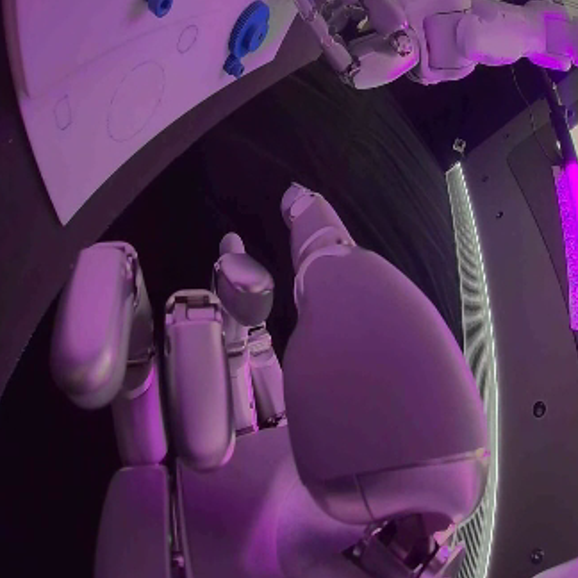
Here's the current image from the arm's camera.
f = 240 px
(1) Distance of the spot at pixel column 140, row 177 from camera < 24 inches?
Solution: Yes.
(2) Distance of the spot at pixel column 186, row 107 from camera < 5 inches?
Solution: No.
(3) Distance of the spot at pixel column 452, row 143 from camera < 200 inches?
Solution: Yes.
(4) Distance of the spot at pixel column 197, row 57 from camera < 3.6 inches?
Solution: No.
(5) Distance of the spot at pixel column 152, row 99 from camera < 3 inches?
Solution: No.
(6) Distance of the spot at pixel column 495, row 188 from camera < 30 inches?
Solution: No.
